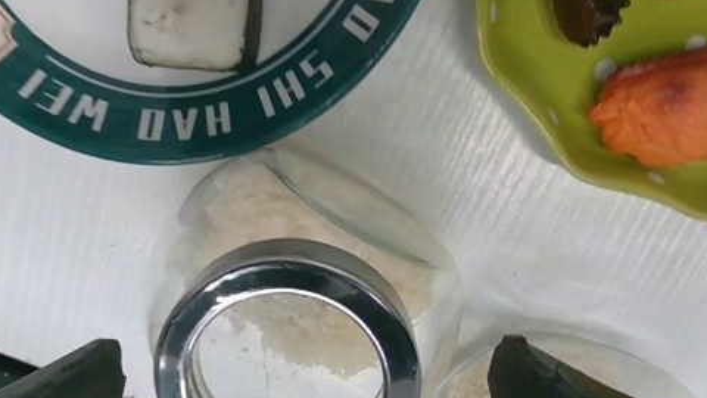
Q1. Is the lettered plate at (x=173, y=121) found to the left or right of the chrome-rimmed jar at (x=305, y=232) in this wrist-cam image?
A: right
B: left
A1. B: left

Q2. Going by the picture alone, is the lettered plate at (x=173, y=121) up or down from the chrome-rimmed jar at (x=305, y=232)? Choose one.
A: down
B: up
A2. B: up

